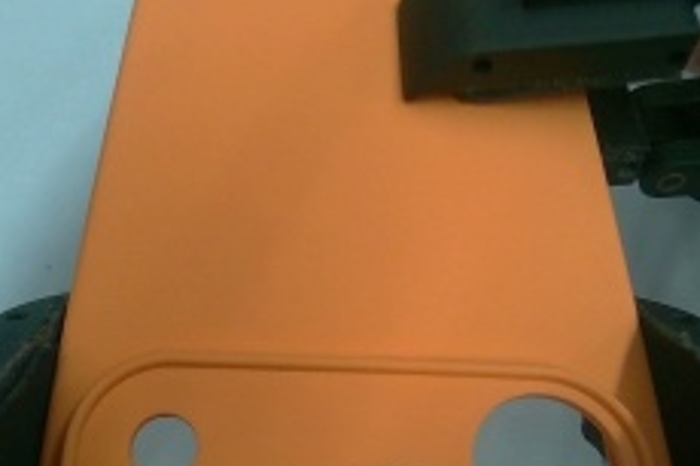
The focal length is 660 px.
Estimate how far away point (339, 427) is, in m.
0.074
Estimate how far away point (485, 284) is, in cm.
8.1
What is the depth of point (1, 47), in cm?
23.1
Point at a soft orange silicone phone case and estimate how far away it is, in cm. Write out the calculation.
Pixel: (354, 281)
Edge pixels: (74, 289), (631, 289)
Apparent span = 631 - 74 = 557 px
Physical span ≈ 6.9 cm
Distance = focal length * physical span / apparent span = 660 * 6.9 / 557 = 8.2 cm
